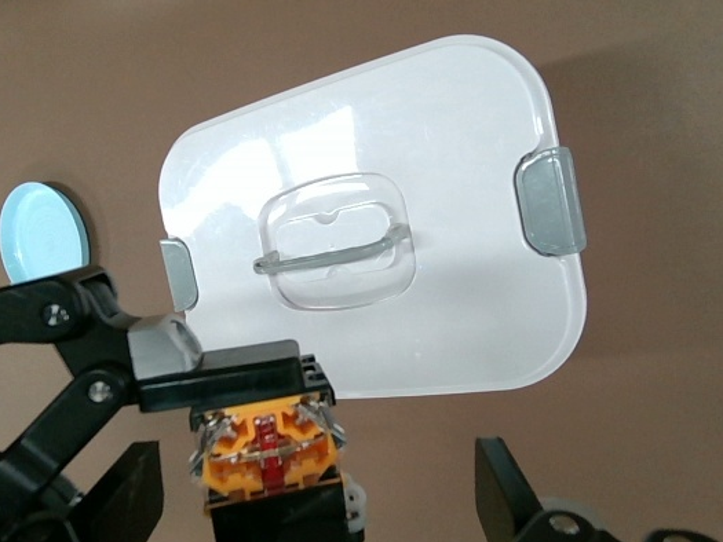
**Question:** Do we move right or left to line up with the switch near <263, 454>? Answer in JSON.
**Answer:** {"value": "left"}

